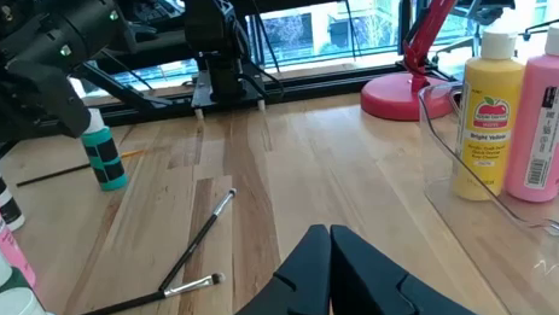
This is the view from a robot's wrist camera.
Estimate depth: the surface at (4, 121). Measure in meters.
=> It's roughly 0.298 m from the lens.
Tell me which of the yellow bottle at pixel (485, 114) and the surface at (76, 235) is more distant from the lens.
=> The farther one is the surface at (76, 235).
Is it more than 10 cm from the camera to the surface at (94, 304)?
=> Yes
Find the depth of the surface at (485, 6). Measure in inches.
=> Close to 119.7 in.
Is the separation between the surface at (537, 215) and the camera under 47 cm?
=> Yes
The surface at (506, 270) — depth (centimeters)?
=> About 30.7 cm from the camera.
